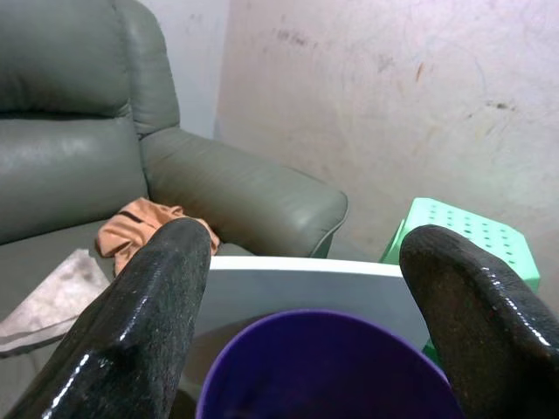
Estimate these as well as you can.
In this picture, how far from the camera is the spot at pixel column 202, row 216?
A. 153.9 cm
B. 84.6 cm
B

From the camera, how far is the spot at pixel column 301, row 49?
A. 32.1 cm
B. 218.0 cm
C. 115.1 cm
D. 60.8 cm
C

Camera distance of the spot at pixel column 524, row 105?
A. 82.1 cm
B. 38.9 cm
A

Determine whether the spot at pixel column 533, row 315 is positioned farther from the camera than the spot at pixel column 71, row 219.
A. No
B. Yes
A

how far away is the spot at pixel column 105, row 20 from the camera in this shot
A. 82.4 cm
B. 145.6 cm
A

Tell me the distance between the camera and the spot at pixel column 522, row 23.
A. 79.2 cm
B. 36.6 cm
A

